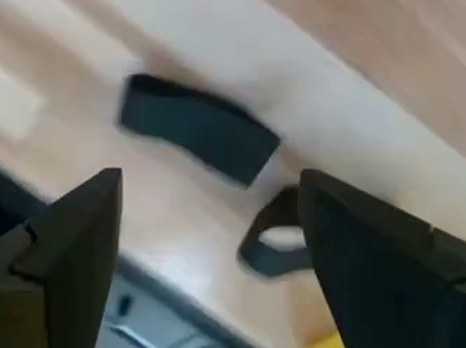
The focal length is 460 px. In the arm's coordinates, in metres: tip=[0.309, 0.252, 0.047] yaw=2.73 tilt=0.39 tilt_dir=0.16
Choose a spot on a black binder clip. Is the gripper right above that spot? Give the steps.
Black binder clip: pixel (197, 128)
Spot straight below the gripper: (253, 80)
Error right in the image ~ -0.016 m
Error up in the image ~ -0.017 m
Image right, in the arm's axes = (cos(yaw), sin(yaw)) = (cos(2.73), sin(2.73)) = (-0.916, 0.400)
Image up, in the arm's axes = (-sin(yaw), cos(yaw)) = (-0.400, -0.916)
Move = error right * image right + error up * image up = -0.016 * (-0.916, 0.400) + (-0.017) * (-0.400, -0.916) = (0.021, 0.009) m
Goal = tip + move = (0.309, 0.252) + (0.021, 0.009) = (0.330, 0.261) m
Distance to move = sqrt(0.021**2 + 0.009**2) = 0.023 m
Lined up (within 0.02 m)? 0.023 >= 0.02, so no
